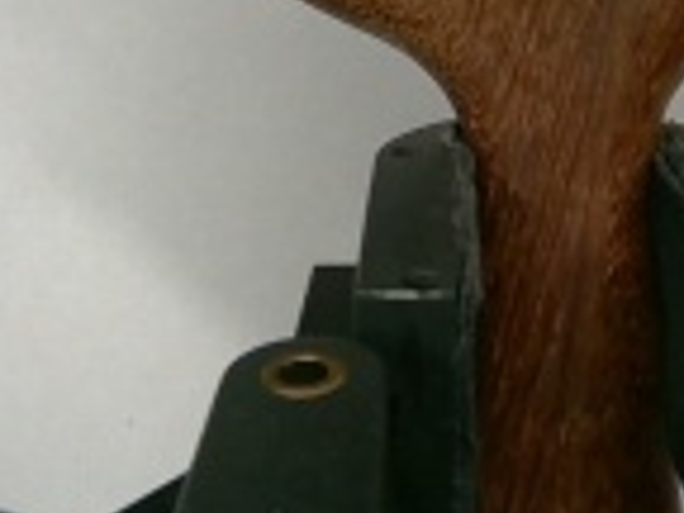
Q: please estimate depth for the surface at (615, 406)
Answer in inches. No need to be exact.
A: 3 inches
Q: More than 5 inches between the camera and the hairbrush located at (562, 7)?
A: Nope
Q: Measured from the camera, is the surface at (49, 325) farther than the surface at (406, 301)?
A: Yep
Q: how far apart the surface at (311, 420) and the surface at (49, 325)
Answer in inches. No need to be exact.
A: 5 inches
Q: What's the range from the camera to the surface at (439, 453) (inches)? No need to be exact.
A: 3 inches
